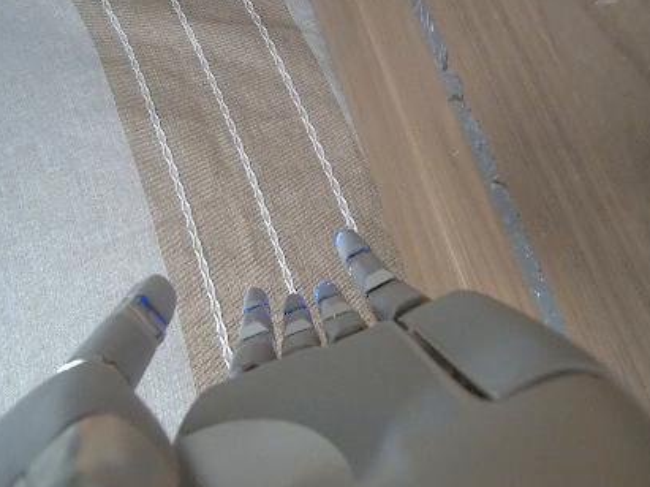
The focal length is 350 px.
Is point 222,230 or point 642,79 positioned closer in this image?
point 642,79

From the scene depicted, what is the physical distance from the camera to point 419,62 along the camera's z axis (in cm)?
28.9

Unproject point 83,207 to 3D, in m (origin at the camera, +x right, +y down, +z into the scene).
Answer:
(-0.375, -0.051, 0.510)

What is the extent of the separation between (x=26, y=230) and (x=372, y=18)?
55.8 cm

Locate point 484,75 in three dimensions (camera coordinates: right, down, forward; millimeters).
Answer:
(89, -88, 218)

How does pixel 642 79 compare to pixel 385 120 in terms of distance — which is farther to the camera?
pixel 385 120

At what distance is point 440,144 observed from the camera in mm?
292

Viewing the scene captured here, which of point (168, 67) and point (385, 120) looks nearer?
point (385, 120)

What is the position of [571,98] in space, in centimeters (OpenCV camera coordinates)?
(10.3, -5.6, 16.6)

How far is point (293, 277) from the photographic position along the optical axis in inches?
19.01

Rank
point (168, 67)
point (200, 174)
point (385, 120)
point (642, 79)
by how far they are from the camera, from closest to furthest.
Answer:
point (642, 79) < point (385, 120) < point (200, 174) < point (168, 67)

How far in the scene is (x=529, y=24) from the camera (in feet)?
0.583

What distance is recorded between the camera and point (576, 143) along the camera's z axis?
0.170m

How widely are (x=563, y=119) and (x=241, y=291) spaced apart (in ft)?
1.287

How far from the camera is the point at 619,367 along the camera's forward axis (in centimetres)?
18.1

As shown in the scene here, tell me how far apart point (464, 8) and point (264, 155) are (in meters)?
0.355

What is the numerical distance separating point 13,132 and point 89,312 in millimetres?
334

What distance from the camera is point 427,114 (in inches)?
11.83

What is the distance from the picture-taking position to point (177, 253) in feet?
1.608

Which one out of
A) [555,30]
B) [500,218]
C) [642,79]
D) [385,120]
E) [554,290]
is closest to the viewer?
[642,79]

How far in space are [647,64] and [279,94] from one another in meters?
0.487

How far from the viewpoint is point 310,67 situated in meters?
0.569

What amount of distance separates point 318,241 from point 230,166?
17.1cm
